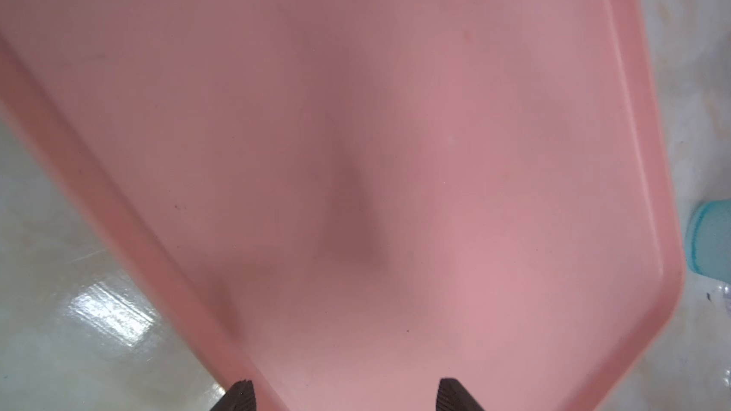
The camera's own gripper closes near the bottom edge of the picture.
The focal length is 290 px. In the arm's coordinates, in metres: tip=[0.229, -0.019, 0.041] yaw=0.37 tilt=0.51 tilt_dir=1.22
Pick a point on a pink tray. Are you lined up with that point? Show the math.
Pink tray: at (368, 178)
Going straight down, the gripper lands at: (312, 350)
Gap right in the picture ≈ 0.025 m
Gap up in the picture ≈ 0.071 m
Picture right, in the arm's axes = (cos(yaw), sin(yaw)) = (cos(0.37), sin(0.37)) = (0.932, 0.362)
Picture up, in the arm's axes = (-sin(yaw), cos(yaw)) = (-0.362, 0.932)
Move = gap right × picture right + gap up × picture up = 0.025 × (0.932, 0.362) + 0.071 × (-0.362, 0.932) = (-0.002, 0.075) m
Goal = tip + move = (0.229, -0.019) + (-0.002, 0.075) = (0.227, 0.056) m
Length of the move = √((-0.002)² + 0.075²) = 0.075 m
Lined up (within 0.02 m)? 0.075 ≥ 0.02, so no
